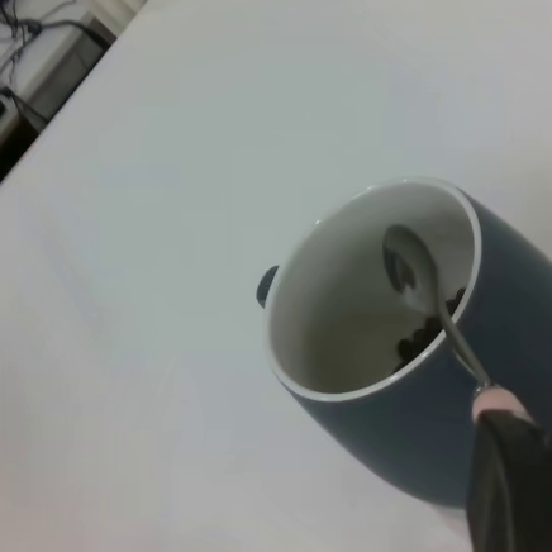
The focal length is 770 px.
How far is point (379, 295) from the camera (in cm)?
26.7
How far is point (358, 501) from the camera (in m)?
0.30
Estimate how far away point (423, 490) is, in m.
0.25
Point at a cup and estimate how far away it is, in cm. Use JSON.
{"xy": [338, 320], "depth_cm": 26.5}
